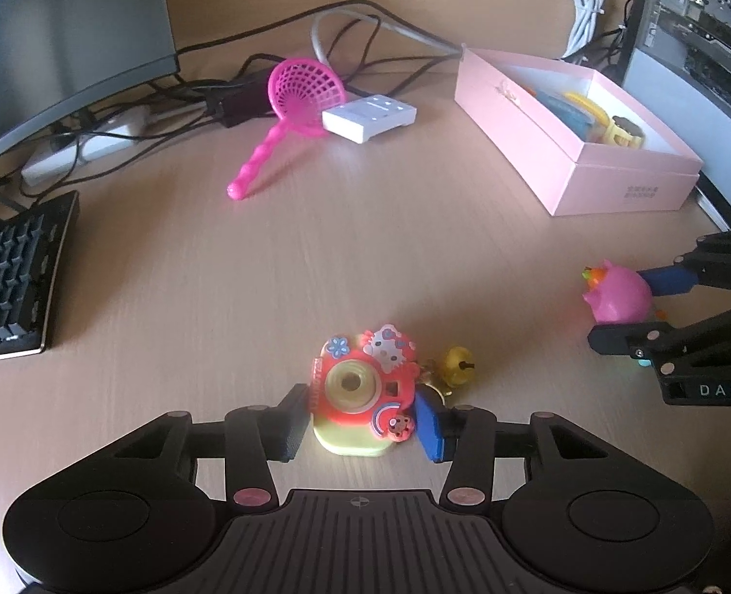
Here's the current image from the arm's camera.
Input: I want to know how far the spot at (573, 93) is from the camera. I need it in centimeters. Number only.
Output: 34.2
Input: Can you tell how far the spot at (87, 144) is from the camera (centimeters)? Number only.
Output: 29.7
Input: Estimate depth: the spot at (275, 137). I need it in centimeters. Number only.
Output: 26.6
